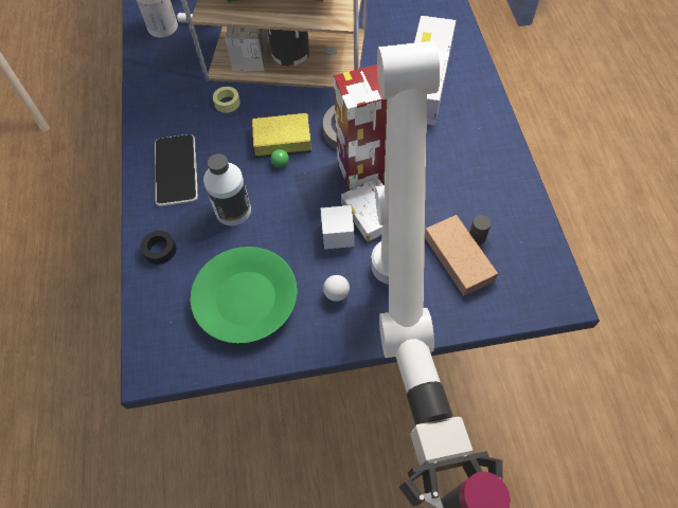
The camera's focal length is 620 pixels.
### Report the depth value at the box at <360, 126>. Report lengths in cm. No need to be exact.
91

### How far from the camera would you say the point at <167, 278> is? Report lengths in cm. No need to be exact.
98

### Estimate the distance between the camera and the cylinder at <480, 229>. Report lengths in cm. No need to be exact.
95

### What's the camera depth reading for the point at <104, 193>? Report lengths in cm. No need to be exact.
187

